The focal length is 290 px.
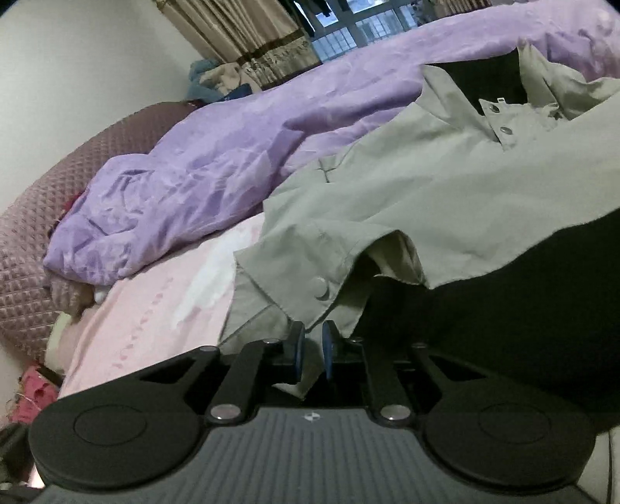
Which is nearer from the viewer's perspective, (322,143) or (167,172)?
(322,143)

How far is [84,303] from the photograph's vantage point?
0.591 metres

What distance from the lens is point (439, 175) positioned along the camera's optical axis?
0.184 m

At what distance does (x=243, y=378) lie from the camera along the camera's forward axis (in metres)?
0.071

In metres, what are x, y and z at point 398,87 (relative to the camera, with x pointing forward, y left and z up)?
(0.287, -0.102, 0.203)

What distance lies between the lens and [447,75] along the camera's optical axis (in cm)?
21.9

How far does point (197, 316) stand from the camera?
26.9cm

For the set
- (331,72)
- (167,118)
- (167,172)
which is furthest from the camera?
(167,118)

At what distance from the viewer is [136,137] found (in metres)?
1.240

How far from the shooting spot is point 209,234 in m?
0.393

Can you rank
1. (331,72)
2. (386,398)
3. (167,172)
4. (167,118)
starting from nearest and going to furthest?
(386,398) → (331,72) → (167,172) → (167,118)

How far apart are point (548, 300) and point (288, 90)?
598 millimetres

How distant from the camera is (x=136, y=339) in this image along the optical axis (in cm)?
30.9

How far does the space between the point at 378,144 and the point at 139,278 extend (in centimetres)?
44.6

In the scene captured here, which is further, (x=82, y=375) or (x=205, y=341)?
(x=82, y=375)

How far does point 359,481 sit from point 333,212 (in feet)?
0.628

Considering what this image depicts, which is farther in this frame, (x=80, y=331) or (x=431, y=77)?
(x=80, y=331)

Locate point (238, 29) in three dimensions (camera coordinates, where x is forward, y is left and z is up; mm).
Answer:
(1572, 539, 1700)

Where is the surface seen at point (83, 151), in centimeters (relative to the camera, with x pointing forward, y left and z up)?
(102.1, 113.2, 53.9)

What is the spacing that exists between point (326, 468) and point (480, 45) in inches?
16.36

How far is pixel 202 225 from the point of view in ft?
1.240

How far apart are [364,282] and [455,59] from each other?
32.0 cm

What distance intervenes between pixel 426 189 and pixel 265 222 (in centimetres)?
14.9
